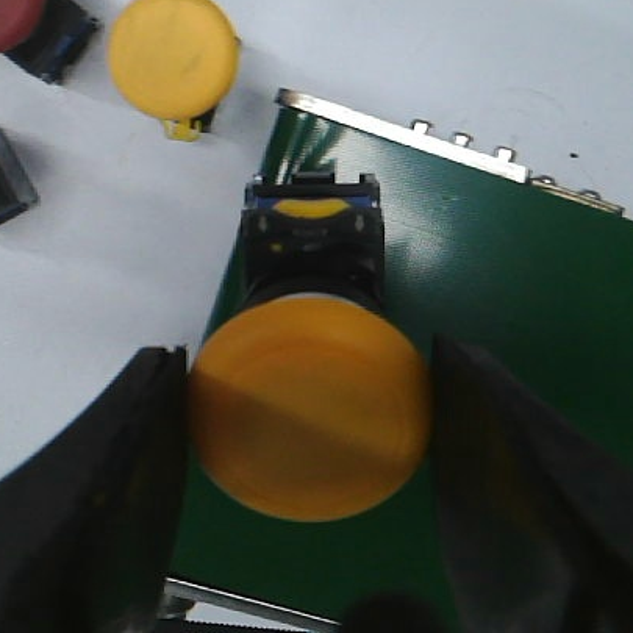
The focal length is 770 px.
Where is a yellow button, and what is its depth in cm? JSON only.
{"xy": [310, 389], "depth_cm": 11.3}
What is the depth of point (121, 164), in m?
0.301
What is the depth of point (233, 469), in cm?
11.5
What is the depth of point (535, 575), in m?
0.070
